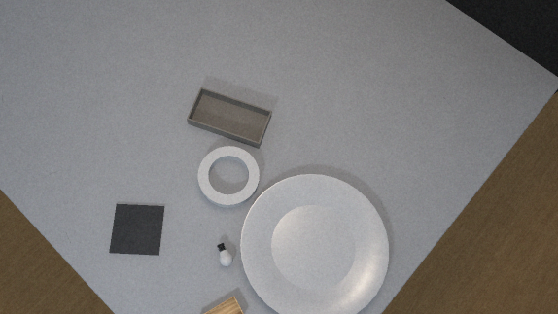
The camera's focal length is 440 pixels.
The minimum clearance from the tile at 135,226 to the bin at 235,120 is 0.17 m.
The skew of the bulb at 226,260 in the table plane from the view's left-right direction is 65 deg.
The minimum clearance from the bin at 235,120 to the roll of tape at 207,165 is 0.02 m.
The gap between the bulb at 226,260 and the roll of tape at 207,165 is 0.07 m.
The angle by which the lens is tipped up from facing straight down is 19 deg.
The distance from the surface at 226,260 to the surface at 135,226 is 0.18 m.
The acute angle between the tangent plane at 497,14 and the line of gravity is 0 deg.
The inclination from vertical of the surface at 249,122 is 90 deg.
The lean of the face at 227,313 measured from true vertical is 90 deg.
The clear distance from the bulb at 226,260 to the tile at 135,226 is 0.10 m.
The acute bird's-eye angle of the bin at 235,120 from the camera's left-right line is 19 deg.
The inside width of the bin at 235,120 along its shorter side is 0.07 m.
